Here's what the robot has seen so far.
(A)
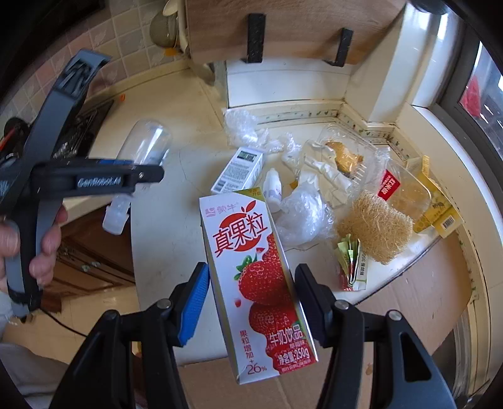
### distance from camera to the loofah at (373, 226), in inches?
Roughly 7.1 in.

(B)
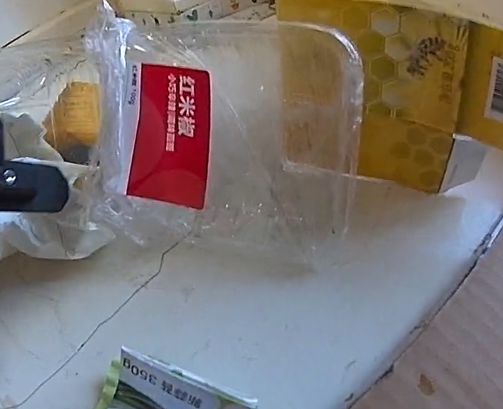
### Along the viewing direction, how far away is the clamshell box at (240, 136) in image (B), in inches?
Roughly 6.9 in.

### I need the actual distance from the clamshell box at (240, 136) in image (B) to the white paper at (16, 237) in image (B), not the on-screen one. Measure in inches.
Roughly 4.2 in.

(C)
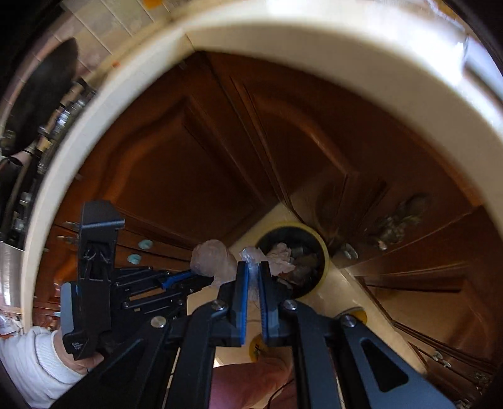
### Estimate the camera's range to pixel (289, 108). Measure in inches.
Roughly 7.0 in.

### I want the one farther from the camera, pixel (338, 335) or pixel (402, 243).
Pixel (402, 243).

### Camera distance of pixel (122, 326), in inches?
Roughly 4.2 in.

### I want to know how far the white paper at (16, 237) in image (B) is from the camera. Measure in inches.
Roughly 6.9 in.

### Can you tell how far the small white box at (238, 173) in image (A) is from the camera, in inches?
Roughly 9.1 in.

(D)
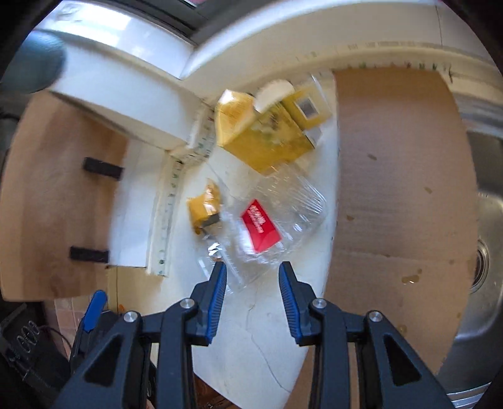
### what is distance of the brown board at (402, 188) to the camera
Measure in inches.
Roughly 5.5 in.

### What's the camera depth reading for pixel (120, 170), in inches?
Roughly 10.4 in.

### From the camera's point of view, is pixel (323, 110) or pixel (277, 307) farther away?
Pixel (277, 307).

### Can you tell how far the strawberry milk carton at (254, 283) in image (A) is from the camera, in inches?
Roughly 4.3 in.

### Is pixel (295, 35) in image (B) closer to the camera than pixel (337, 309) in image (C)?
Yes.

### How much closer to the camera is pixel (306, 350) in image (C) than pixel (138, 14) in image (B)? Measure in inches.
11.4 in.

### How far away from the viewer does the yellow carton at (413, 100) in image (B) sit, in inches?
Roughly 6.7 in.

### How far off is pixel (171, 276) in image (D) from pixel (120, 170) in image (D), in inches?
Roughly 9.1 in.

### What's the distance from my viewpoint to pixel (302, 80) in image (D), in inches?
Roughly 9.2 in.

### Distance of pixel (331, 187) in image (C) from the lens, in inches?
Roughly 9.4 in.

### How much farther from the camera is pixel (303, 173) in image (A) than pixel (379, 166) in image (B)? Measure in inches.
1.4 in.

